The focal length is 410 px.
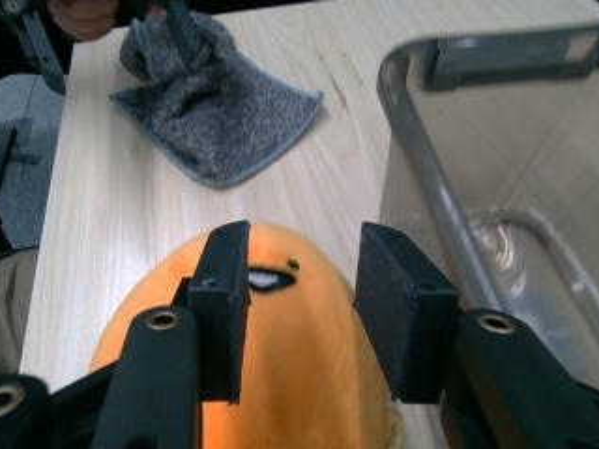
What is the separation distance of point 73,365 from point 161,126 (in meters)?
0.187

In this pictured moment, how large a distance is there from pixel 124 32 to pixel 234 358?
48.9cm

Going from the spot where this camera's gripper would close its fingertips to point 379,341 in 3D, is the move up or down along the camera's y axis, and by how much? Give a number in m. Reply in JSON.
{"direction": "down", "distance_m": 0.019}

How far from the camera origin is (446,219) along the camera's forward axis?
143mm

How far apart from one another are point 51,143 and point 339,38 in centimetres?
121.3

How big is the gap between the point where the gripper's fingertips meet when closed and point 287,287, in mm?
49

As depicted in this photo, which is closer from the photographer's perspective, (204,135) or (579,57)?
(579,57)

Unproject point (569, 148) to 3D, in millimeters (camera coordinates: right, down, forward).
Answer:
(169, -48, 270)

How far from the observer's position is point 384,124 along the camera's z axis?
0.368 metres

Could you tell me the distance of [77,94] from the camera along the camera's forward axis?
384mm

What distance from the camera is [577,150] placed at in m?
0.268

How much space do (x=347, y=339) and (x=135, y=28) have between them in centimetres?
36.0

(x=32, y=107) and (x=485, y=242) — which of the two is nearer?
(x=485, y=242)

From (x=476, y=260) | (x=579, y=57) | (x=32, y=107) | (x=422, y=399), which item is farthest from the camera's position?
(x=32, y=107)

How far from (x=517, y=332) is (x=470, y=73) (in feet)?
0.635

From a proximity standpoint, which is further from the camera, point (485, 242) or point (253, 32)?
point (253, 32)

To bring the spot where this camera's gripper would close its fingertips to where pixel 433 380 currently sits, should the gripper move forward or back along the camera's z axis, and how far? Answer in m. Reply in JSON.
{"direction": "back", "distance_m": 0.034}

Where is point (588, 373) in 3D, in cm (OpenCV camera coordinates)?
(16.4, 8.5, 24.6)

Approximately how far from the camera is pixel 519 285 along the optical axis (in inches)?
10.92

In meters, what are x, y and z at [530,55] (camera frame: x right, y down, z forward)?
(0.121, -0.089, 0.225)

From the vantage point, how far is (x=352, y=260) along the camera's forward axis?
0.933 ft

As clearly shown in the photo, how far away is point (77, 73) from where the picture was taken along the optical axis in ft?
1.326

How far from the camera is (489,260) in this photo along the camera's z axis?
0.288 m

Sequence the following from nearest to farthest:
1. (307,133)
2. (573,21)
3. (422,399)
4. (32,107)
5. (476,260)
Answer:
(422,399)
(476,260)
(307,133)
(573,21)
(32,107)

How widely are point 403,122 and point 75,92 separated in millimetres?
352

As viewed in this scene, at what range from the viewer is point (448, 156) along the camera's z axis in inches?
10.43

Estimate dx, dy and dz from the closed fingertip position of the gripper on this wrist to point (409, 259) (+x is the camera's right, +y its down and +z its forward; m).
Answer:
(0.023, 0.001, -0.027)
